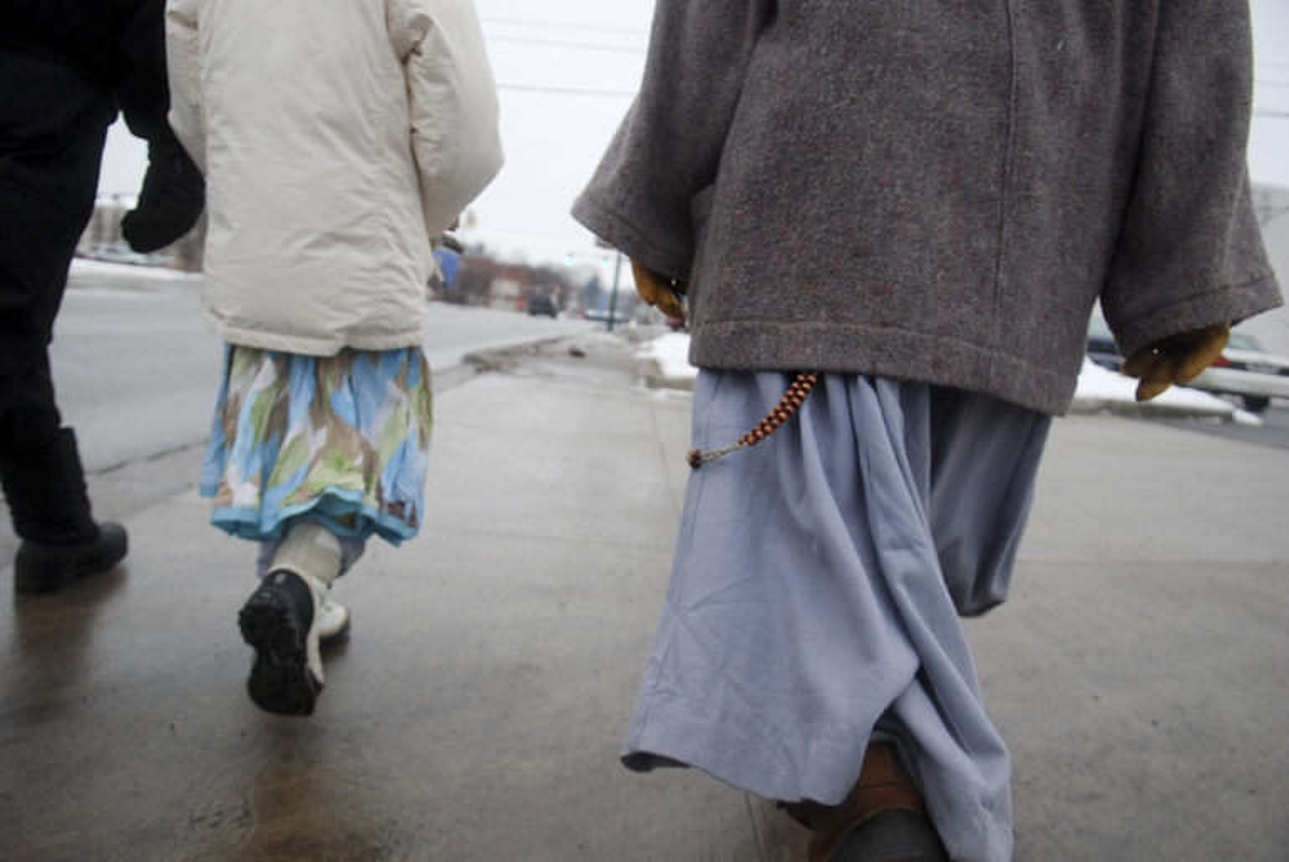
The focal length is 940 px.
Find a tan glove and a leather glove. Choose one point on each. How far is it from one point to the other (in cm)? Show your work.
Tan glove: at (1176, 359), depth ≈ 115.2 cm
Leather glove: at (164, 200), depth ≈ 154.5 cm
Gap in the image plane ≈ 146.8 cm
Depth gap = 154.5 - 115.2 = 39.3 cm
Distance = √(gap in the image plane² + depth gap²) = √(146.8² + 39.3²) = 152.0 cm
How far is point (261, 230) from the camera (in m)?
1.324
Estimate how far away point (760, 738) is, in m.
1.007
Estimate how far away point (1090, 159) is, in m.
1.076
